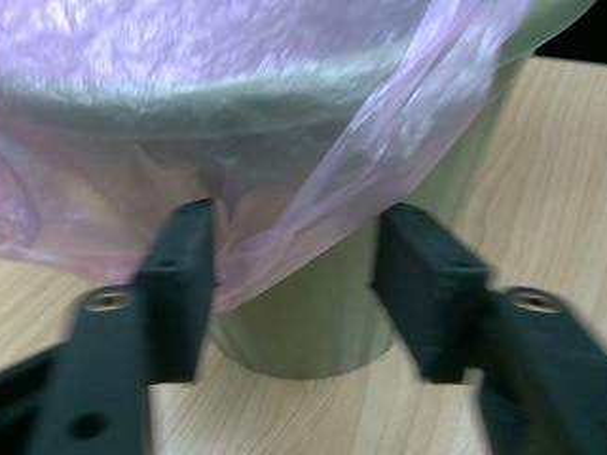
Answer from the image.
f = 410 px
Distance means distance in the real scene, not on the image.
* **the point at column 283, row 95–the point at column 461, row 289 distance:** 5.9 centimeters
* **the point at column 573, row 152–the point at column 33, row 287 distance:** 44.5 centimeters
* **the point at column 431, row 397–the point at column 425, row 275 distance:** 17.7 centimeters
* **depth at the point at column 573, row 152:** 35.3 centimeters
